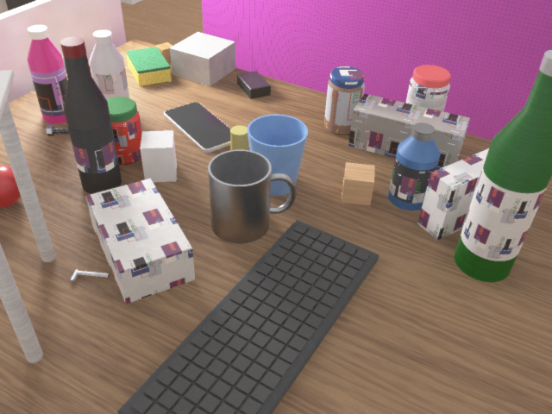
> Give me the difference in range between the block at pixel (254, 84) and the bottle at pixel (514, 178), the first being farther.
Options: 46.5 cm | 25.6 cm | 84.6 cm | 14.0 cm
46.5 cm
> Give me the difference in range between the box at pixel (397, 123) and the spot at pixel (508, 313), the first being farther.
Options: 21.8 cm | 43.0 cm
21.8 cm
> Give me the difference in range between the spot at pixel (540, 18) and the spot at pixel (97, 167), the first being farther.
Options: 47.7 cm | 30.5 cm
30.5 cm
